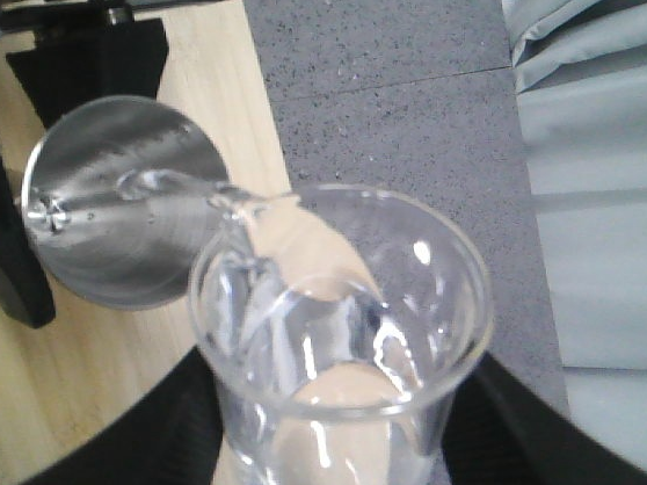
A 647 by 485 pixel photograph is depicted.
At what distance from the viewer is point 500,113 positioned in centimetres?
53.6

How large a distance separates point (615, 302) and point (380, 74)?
1.091ft

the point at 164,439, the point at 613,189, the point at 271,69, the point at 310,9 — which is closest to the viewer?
the point at 164,439

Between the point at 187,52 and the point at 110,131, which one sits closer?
the point at 110,131

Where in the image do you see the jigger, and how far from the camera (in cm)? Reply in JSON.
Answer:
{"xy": [121, 201], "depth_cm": 12.8}

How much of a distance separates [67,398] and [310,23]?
0.258 metres

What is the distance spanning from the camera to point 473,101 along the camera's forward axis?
503 millimetres

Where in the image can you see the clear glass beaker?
[337, 342]

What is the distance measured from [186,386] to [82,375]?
7.00 inches

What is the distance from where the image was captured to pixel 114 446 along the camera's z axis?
0.255ft

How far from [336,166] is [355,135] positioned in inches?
1.20

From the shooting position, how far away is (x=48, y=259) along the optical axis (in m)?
0.112

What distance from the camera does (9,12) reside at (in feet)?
0.465

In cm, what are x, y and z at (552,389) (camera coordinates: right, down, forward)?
(24.1, 15.4, 59.9)

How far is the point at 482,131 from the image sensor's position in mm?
513

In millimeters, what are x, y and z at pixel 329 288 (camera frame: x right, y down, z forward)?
(1, 10, 124)

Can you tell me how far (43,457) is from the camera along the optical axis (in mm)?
237

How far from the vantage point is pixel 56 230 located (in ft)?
0.381

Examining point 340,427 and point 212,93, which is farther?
point 212,93
